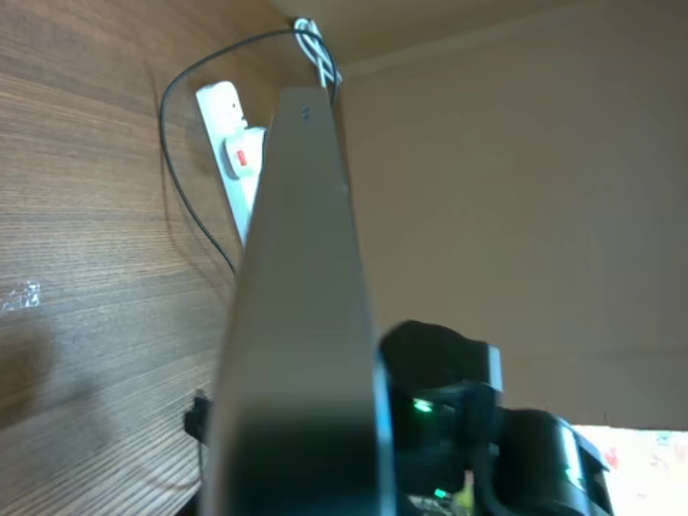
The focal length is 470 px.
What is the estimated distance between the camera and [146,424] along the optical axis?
0.386m

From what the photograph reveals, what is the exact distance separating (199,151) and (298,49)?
391mm

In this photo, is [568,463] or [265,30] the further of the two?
[265,30]

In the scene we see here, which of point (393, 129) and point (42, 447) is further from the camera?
point (393, 129)

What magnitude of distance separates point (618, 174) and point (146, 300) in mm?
826

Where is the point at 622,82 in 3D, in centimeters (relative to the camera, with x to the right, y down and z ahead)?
(48.2, -30.6, 84.7)

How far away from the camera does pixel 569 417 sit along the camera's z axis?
3.029ft

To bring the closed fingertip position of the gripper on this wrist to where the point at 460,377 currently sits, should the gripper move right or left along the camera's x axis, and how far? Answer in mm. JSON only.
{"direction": "right", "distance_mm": 74}

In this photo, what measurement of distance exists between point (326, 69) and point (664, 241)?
0.676m

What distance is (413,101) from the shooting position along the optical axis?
956 mm

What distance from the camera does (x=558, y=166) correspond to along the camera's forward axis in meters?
0.889

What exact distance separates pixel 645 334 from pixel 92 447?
0.906 m

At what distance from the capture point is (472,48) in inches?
36.02

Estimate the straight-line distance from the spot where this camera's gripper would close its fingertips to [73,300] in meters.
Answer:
0.302

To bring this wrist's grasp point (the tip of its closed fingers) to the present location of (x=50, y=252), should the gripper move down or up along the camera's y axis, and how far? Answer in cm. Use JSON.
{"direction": "up", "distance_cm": 3.8}

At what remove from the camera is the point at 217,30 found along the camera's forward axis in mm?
552

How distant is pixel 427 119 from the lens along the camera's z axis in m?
0.950

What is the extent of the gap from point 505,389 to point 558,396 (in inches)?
3.72

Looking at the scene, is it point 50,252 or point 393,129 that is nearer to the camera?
point 50,252

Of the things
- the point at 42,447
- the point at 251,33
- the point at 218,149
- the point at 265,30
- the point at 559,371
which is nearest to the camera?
the point at 42,447

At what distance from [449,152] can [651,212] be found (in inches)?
14.31

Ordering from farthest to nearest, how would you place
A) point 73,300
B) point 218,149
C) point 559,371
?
point 559,371 → point 218,149 → point 73,300

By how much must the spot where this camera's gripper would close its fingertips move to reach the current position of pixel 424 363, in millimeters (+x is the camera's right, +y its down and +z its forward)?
(56, 27, 180)

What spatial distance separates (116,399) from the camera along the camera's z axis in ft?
1.171

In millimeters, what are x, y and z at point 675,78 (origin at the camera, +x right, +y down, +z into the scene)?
(554, -302, 825)

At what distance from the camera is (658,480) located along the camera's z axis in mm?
2143

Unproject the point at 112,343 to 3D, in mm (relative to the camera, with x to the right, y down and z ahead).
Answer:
(-187, 69, 359)
